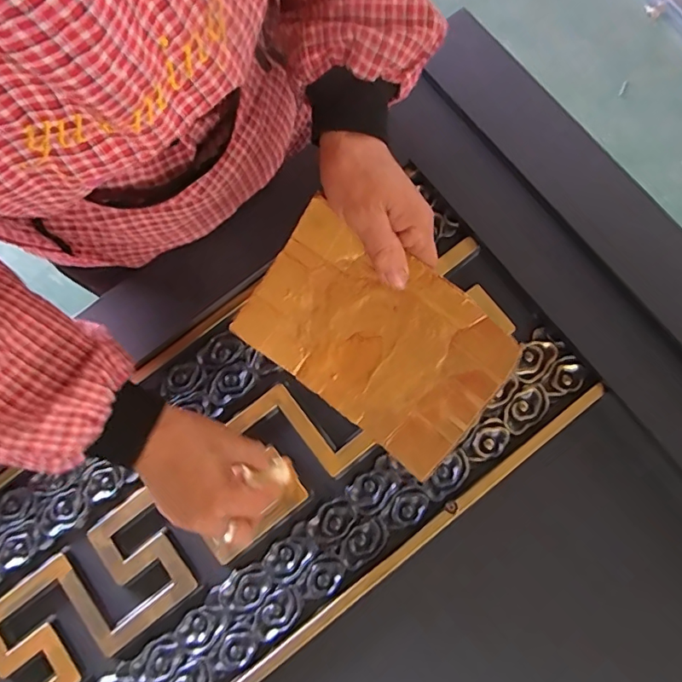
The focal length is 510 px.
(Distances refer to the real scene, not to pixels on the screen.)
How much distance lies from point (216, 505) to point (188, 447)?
0.143 ft

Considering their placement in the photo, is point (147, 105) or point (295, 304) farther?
point (295, 304)

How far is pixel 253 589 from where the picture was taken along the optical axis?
1.406ft

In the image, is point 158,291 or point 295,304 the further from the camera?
point 158,291

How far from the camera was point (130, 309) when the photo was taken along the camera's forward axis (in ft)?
1.55

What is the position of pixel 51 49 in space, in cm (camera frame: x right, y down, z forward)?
(-10.0, -10.2, 18.2)

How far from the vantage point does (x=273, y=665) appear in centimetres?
41.6

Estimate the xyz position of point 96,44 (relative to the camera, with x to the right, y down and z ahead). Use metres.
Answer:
(-0.089, -0.109, 0.190)

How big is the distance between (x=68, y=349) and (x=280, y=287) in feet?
0.46

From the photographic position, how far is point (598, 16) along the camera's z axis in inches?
50.05

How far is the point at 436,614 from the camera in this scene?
0.57 meters

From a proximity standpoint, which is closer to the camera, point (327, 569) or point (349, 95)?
point (349, 95)

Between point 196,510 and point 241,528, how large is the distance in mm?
46

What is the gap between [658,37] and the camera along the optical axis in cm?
119.9

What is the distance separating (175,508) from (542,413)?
0.30 meters

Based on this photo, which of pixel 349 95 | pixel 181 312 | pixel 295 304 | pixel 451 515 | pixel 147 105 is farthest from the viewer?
pixel 181 312

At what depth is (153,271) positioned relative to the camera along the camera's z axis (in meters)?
0.48

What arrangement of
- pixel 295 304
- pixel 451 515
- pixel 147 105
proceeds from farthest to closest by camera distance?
1. pixel 451 515
2. pixel 295 304
3. pixel 147 105

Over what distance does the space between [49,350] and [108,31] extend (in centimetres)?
20.8

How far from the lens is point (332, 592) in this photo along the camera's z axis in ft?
1.38

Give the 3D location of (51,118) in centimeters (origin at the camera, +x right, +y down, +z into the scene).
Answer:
(-12.6, -9.8, 22.9)

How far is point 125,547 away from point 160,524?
31 mm

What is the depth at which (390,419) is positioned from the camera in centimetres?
33.6
